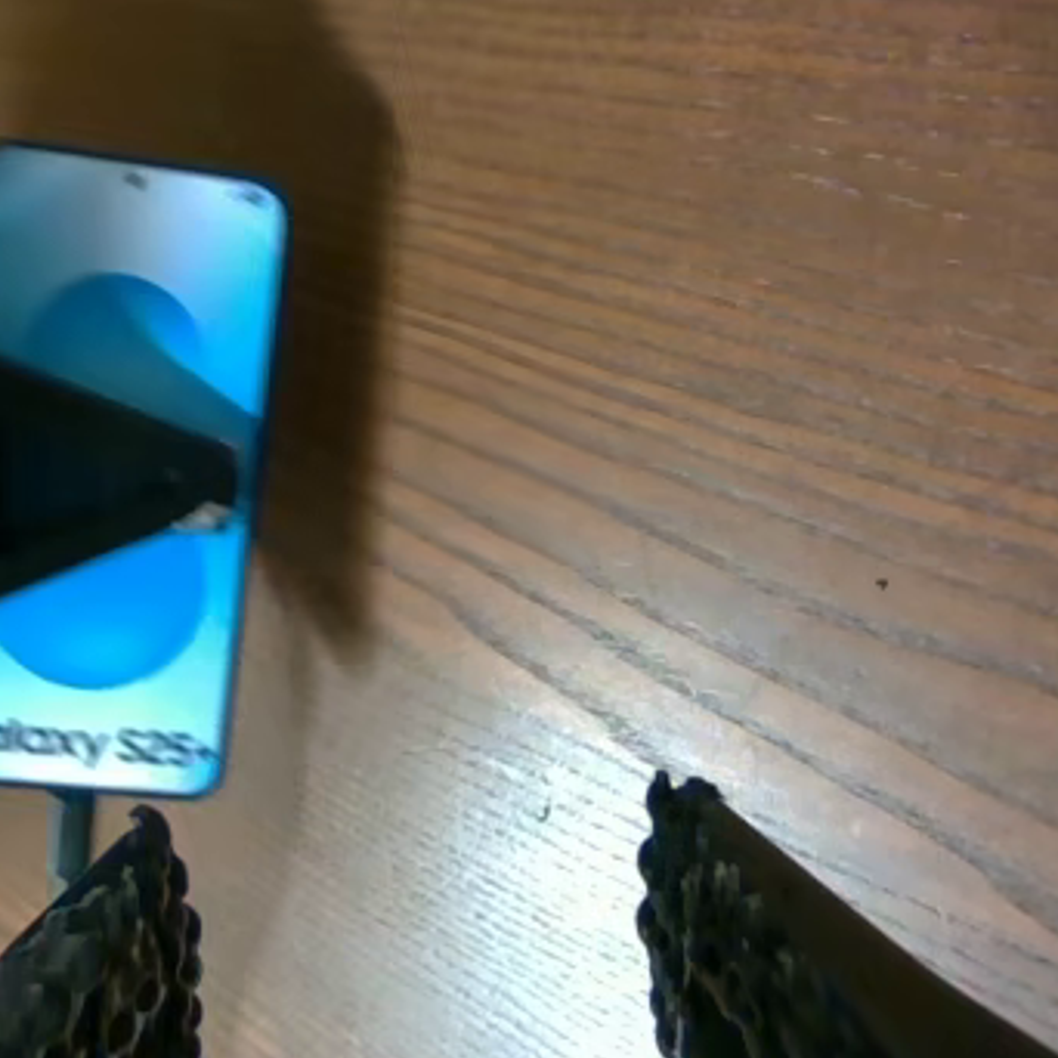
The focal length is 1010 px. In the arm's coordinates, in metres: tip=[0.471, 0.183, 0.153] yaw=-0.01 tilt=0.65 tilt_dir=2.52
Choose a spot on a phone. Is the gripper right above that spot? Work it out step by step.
Phone: at (122, 249)
Going straight down, the gripper lands at: (753, 637)
Error right in the image ≈ -0.131 m
Error up in the image ≈ 0.089 m
Image right, in the arm's axes = (cos(yaw), sin(yaw)) = (cos(-0.01), sin(-0.01)) = (1.000, -0.010)
Image up, in the arm's axes = (-sin(yaw), cos(yaw)) = (0.010, 1.000)
Move = error right × image right + error up × image up = -0.131 × (1.000, -0.010) + 0.089 × (0.010, 1.000) = (-0.130, 0.090) m
Target = tip + move = (0.471, 0.183) + (-0.130, 0.090) = (0.341, 0.273) m
Length of the move = √((-0.130)² + 0.090²) = 0.158 m
Lined up (within 0.02 m)? 0.158 ≥ 0.02, so no
